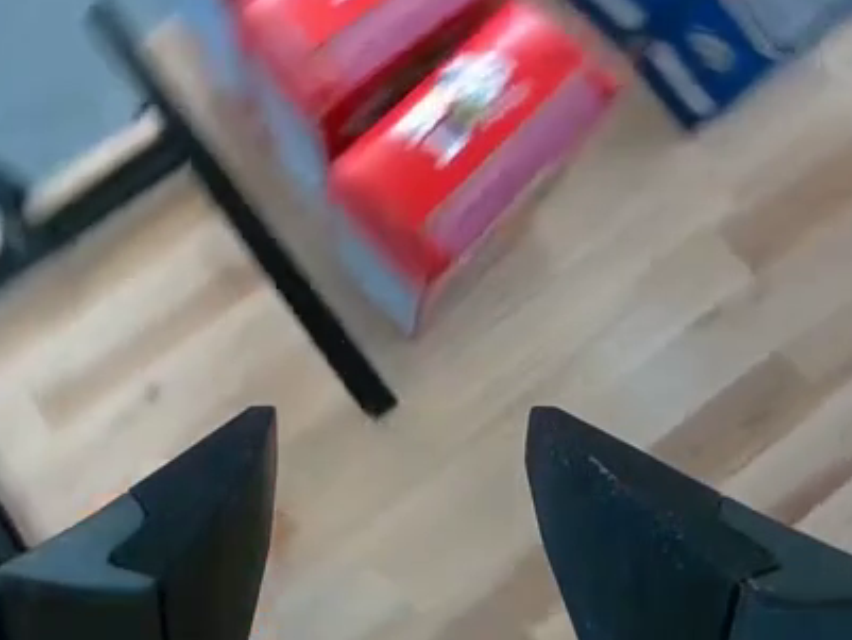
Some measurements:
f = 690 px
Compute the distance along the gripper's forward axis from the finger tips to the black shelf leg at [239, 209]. About 353mm, forward only.
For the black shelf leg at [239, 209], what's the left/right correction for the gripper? Something like 83mm left.
